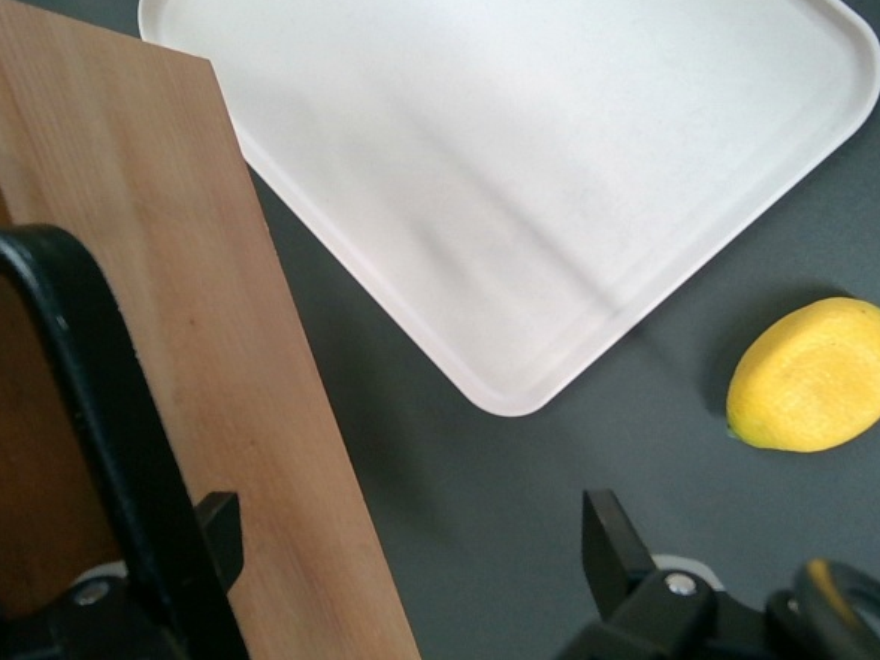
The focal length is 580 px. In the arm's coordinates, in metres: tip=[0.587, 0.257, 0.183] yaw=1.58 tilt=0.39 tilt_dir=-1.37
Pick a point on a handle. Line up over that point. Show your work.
Handle: pixel (93, 375)
Spot straight below the gripper: (555, 327)
Offset right in the picture ≈ -0.027 m
Offset up in the picture ≈ 0.052 m (measured in the arm's xy plane; from this camera angle, the point appears below the landing spot)
Picture right, in the arm's axes = (cos(yaw), sin(yaw)) = (cos(1.58), sin(1.58)) = (-0.009, 1.000)
Picture up, in the arm's axes = (-sin(yaw), cos(yaw)) = (-1.000, -0.009)
Move = offset right × picture right + offset up × picture up = -0.027 × (-0.009, 1.000) + 0.052 × (-1.000, -0.009) = (-0.052, -0.027) m
Goal = tip + move = (0.587, 0.257) + (-0.052, -0.027) = (0.535, 0.230) m
Distance to move = √((-0.052)² + (-0.027)²) = 0.059 m
Lined up before the move (within 0.02 m)? 0.059 ≥ 0.02, so no
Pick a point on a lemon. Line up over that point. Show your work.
Lemon: pixel (817, 375)
Spot straight below the gripper: (555, 327)
Offset right in the picture ≈ 0.125 m
Offset up in the picture ≈ -0.005 m
Picture right, in the arm's axes = (cos(yaw), sin(yaw)) = (cos(1.58), sin(1.58)) = (-0.009, 1.000)
Picture up, in the arm's axes = (-sin(yaw), cos(yaw)) = (-1.000, -0.009)
Move = offset right × picture right + offset up × picture up = 0.125 × (-0.009, 1.000) + (-0.005) × (-1.000, -0.009) = (0.004, 0.125) m
Goal = tip + move = (0.587, 0.257) + (0.004, 0.125) = (0.591, 0.382) m
Distance to move = √(0.004² + 0.125²) = 0.125 m
Lined up before the move (within 0.02 m)? 0.125 ≥ 0.02, so no
